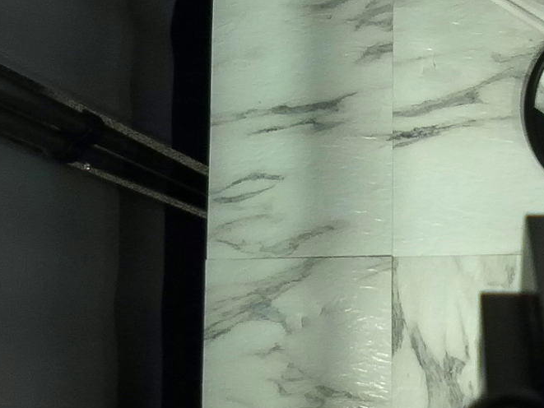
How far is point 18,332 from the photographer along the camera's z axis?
0.72 meters

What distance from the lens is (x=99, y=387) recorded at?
81.2 cm

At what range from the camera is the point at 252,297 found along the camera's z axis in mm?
746

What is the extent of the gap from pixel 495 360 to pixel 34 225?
2.196 ft

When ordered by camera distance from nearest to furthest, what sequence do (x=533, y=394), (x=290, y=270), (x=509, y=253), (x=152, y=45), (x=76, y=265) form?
1. (x=533, y=394)
2. (x=509, y=253)
3. (x=290, y=270)
4. (x=76, y=265)
5. (x=152, y=45)

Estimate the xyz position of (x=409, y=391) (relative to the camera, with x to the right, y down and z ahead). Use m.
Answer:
(0.106, 0.146, 0.693)

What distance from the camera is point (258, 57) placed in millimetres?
785

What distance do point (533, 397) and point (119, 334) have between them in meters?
0.77

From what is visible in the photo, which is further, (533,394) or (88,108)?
(88,108)

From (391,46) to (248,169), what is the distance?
155 millimetres

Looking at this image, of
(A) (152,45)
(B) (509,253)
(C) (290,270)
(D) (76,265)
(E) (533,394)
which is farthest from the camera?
(A) (152,45)

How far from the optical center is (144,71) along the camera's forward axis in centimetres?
91.5

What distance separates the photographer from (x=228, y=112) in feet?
2.57

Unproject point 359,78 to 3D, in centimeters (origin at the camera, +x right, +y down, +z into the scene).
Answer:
(7.3, -10.3, 75.4)

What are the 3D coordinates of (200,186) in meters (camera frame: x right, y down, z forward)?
(-0.062, -0.015, 0.858)

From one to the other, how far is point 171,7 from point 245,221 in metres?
0.31

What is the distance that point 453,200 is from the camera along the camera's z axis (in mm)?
709

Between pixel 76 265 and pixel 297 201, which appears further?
pixel 76 265

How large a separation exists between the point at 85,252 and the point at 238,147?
0.16 meters

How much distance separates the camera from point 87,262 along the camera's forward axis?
2.697ft

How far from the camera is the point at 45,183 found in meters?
0.78

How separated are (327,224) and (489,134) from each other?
0.488 feet

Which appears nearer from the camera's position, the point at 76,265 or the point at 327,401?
the point at 327,401
